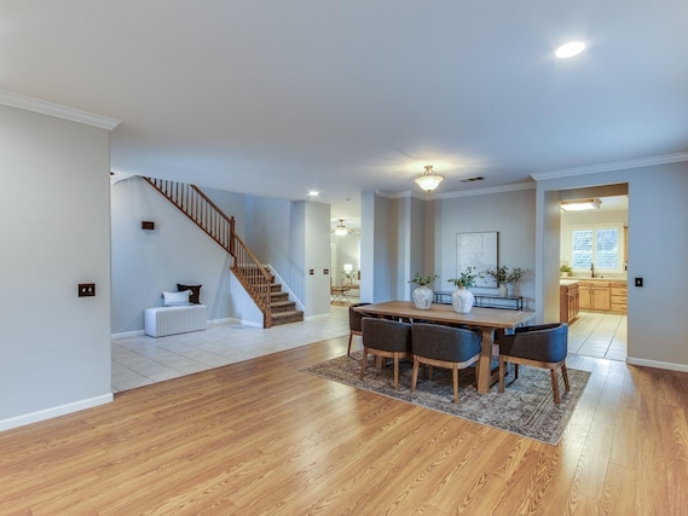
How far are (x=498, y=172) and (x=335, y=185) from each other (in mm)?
2571

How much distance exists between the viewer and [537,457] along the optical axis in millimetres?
2444

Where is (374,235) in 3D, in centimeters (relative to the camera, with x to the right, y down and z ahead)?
(54, -41, 650)

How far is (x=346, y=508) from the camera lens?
1.98 m

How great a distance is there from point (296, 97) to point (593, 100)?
2.30 meters

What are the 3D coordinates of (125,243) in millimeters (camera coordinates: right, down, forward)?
(-3821, -254, 6498)

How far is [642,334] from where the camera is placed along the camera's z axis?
14.5ft

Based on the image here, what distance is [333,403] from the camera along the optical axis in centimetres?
340

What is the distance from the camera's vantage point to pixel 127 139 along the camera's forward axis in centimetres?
391

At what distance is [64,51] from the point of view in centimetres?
226

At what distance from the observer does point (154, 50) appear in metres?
2.22

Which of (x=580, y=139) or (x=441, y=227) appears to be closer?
(x=580, y=139)

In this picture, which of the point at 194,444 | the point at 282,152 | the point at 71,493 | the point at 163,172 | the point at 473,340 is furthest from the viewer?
the point at 163,172

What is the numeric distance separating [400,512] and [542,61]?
109 inches

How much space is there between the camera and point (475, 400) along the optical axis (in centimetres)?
340

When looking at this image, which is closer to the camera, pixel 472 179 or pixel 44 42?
pixel 44 42

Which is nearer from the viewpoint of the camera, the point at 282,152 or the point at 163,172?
the point at 282,152

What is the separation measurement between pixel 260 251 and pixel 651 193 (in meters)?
7.64

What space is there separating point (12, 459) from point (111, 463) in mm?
699

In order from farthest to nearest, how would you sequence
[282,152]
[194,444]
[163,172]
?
[163,172], [282,152], [194,444]

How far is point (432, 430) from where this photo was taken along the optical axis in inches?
112

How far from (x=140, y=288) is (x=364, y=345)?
4.69 metres

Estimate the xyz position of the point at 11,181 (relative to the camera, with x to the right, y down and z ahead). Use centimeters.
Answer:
(-263, -60, 296)
